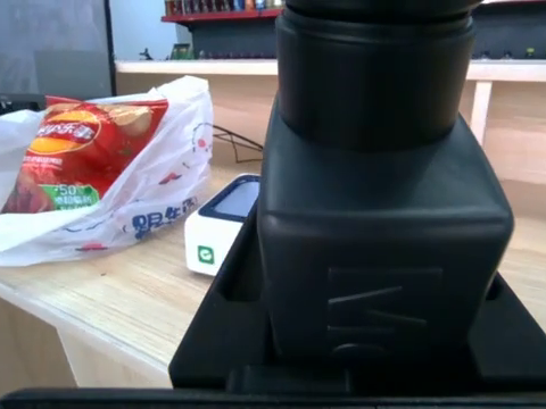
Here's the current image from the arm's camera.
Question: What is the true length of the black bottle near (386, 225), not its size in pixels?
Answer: 60 mm

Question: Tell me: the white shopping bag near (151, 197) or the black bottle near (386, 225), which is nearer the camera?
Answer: the black bottle

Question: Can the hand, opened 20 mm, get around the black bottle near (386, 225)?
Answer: no

